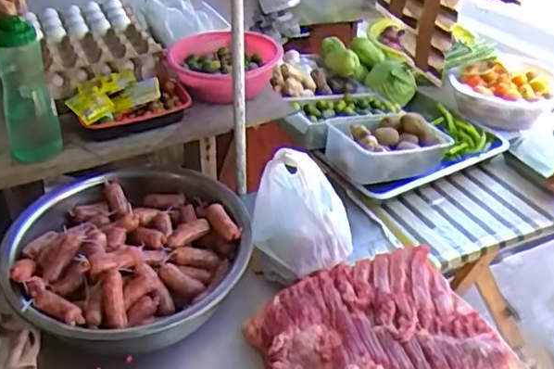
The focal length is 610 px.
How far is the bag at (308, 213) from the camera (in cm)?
96.4
